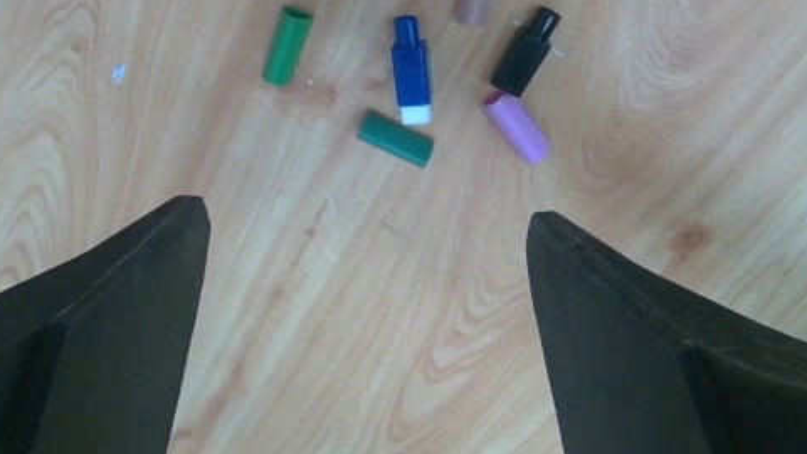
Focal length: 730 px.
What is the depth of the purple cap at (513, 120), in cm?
28.8
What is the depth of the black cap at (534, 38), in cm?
25.9
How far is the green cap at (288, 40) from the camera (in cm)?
30.1
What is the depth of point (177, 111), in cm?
31.3
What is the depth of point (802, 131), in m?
0.27
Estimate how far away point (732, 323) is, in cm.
8.7
